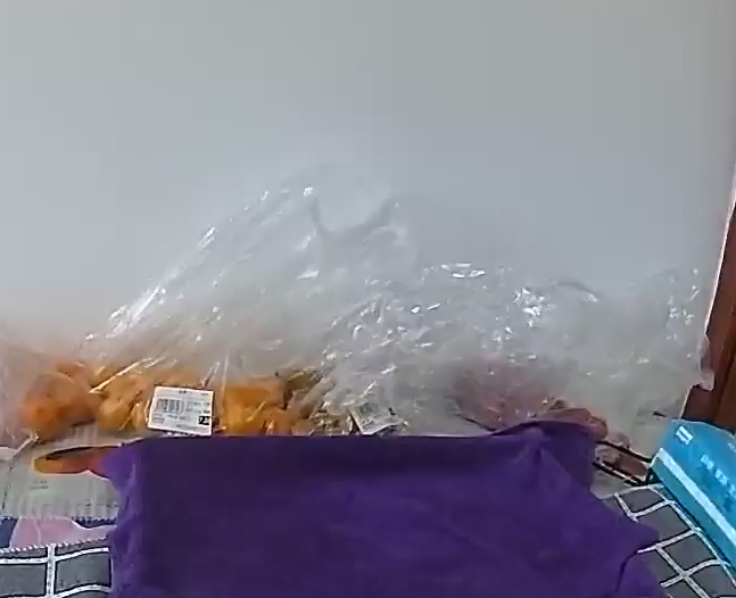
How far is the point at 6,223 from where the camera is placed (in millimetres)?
575

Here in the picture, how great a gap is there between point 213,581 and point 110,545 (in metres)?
0.067

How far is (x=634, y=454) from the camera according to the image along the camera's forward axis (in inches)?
25.35

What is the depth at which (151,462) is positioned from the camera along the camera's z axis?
1.510ft

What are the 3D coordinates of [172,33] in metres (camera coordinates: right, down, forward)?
(-0.156, -0.245, 0.577)

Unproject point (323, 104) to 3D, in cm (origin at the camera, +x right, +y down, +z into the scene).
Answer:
(-3.4, -18.2, 63.1)

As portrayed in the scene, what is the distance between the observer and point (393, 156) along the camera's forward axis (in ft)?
2.176

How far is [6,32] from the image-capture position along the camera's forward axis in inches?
20.97

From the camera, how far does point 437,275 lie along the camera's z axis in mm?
572

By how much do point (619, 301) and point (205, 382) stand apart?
436 mm

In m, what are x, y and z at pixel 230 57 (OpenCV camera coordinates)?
(-0.110, -0.223, 0.598)

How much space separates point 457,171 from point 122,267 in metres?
0.331

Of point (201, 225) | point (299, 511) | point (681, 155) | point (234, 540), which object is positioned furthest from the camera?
point (681, 155)

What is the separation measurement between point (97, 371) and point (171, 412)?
0.263 feet

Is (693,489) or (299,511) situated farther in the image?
(693,489)

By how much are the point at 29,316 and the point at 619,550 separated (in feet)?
1.764

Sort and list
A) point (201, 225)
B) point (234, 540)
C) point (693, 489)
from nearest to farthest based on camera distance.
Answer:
point (234, 540), point (693, 489), point (201, 225)

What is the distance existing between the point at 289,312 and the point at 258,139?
16.2 centimetres

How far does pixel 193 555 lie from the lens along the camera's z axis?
405mm

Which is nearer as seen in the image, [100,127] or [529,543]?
[529,543]

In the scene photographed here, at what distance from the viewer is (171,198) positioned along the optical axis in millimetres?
615

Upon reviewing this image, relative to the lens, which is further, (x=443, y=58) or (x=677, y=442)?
(x=443, y=58)

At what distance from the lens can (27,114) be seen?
0.558 meters
